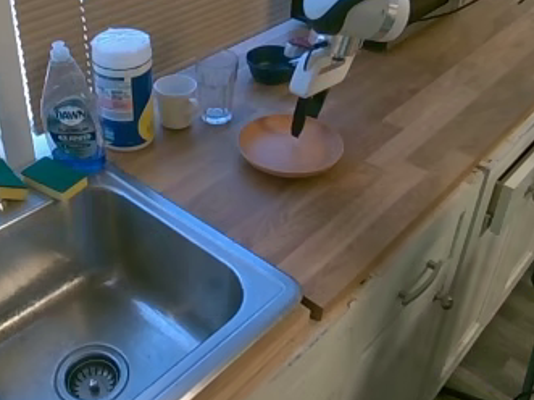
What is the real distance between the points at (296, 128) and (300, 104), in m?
0.052
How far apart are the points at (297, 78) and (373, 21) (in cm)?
16.6
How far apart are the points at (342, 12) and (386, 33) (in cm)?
10.9
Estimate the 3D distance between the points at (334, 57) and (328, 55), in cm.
2.4
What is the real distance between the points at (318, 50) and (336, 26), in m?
0.127
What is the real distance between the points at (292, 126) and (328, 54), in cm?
15.6
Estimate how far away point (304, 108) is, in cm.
118.2
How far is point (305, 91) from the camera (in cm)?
111.7
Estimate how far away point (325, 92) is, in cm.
123.4
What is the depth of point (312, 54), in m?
1.108
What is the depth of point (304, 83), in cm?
111.4
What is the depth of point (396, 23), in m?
1.032
